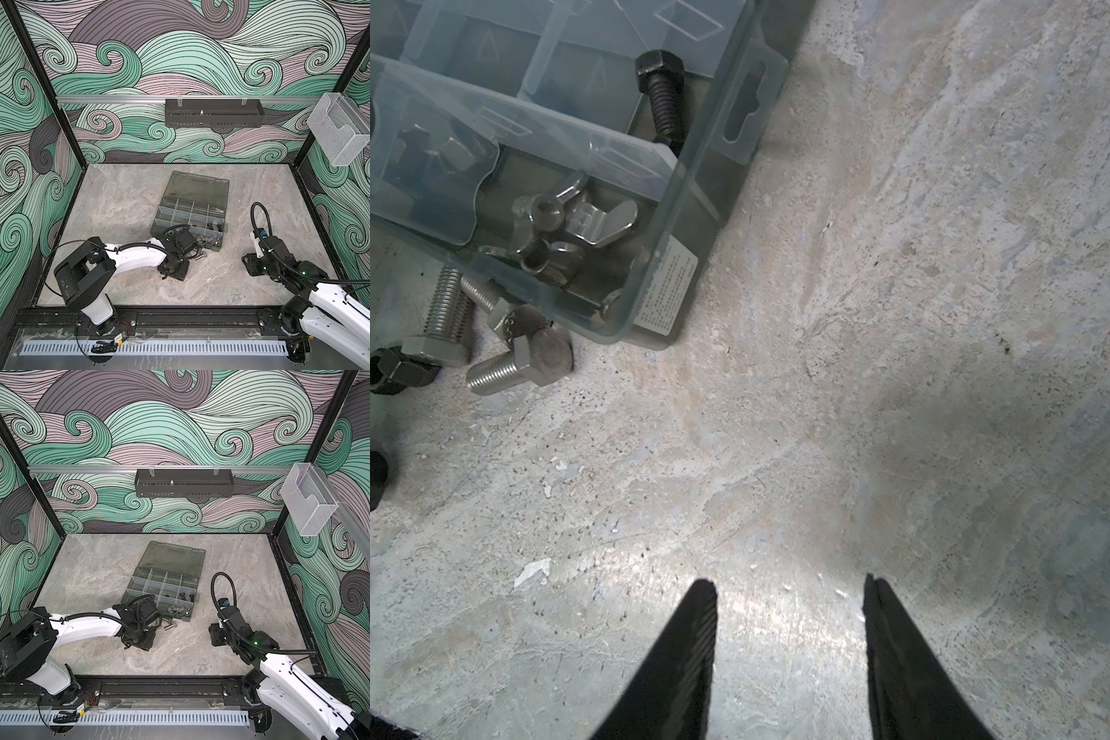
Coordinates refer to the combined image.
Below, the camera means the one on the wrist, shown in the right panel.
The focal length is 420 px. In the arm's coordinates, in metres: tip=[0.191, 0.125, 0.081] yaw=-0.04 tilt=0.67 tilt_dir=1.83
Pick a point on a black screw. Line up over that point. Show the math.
Black screw: pixel (661, 96)
Going straight down, the gripper lands at: (823, 531)
Offset right in the image ≈ -0.069 m
Offset up in the image ≈ 0.184 m
Image right, in the arm's axes = (cos(yaw), sin(yaw)) = (cos(-0.04), sin(-0.04)) = (0.999, -0.040)
Image up, in the arm's axes = (-sin(yaw), cos(yaw)) = (0.040, 0.999)
Move = offset right × image right + offset up × image up = -0.069 × (0.999, -0.040) + 0.184 × (0.040, 0.999) = (-0.062, 0.187) m
Target = tip + move = (0.191, 0.125) + (-0.062, 0.187) = (0.129, 0.312) m
Distance to move = √((-0.062)² + 0.187²) = 0.197 m
Lined up before the move (within 0.02 m)? 0.197 ≥ 0.02, so no
